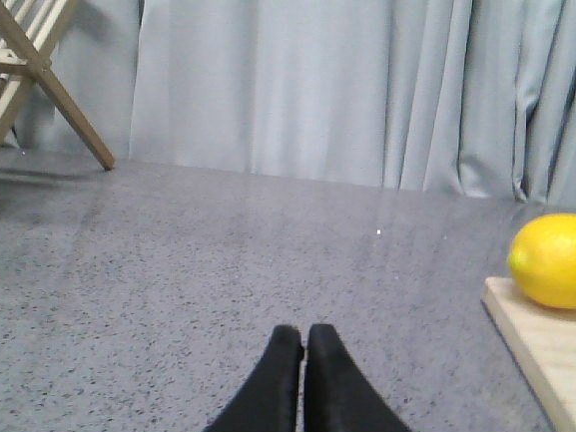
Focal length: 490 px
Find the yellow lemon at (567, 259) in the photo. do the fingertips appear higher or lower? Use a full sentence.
In the photo, the fingertips appear lower than the yellow lemon at (567, 259).
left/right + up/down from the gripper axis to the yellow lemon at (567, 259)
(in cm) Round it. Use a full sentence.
Aligning the claw with the yellow lemon at (567, 259) in the gripper frame takes 17 cm right and 6 cm down.
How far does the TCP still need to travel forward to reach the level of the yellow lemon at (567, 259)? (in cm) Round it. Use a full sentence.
Counting only the direction the gripper points, the yellow lemon at (567, 259) is ahead of the jaw tips by 19 cm.
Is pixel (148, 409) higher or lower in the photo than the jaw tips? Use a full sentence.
In the photo, pixel (148, 409) appears lower than the jaw tips.
